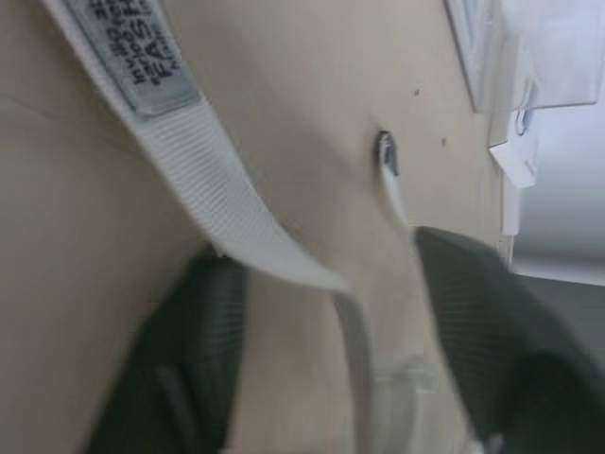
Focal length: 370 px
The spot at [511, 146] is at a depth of 383 millimetres.
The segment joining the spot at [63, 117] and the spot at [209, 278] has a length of 39 millimetres.
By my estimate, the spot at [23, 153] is 62 millimetres from the camera.
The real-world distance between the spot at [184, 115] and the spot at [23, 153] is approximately 29 millimetres.
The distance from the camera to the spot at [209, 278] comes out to 71 millimetres.
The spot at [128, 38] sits 66 millimetres from the camera.
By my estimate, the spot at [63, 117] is 66 millimetres from the camera.
